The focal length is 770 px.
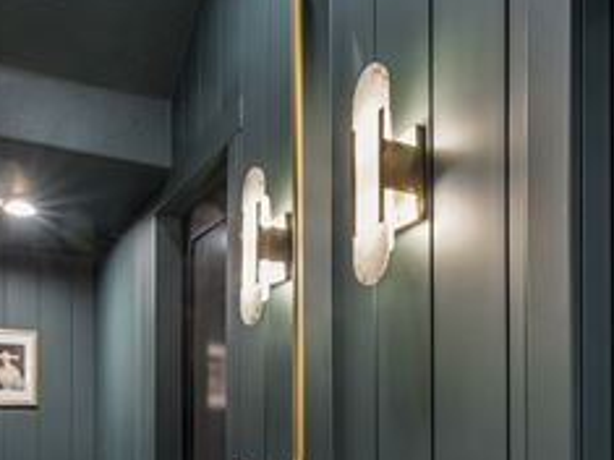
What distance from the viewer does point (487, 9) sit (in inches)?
48.3

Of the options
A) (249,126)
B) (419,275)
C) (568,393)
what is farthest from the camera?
(249,126)

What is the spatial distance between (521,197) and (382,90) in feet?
1.43

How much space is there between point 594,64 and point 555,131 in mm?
105

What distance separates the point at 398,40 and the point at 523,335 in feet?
2.07

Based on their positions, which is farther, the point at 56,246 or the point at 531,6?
the point at 56,246

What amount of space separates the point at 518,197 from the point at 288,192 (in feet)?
1.98

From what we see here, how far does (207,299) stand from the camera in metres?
1.48

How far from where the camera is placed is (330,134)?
1.63m

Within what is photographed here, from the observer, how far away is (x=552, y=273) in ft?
3.36

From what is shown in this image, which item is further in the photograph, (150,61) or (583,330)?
(150,61)

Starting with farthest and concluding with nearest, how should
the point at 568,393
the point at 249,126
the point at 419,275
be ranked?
the point at 249,126 > the point at 419,275 > the point at 568,393

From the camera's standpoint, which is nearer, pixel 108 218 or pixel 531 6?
pixel 531 6

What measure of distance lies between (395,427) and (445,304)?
10.1 inches

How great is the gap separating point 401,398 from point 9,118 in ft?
2.75

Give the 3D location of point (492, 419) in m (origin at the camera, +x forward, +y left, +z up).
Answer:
(1.10, -0.27, -0.28)

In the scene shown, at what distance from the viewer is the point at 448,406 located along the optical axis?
1.20 meters

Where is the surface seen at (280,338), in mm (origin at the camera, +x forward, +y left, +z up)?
(1536, 52, -224)

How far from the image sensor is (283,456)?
58.5 inches

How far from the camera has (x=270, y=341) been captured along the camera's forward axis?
5.00ft

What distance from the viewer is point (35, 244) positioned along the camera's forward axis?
4.39 ft

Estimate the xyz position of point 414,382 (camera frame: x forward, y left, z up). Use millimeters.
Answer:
(1288, -184, -264)

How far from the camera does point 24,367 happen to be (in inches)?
50.3
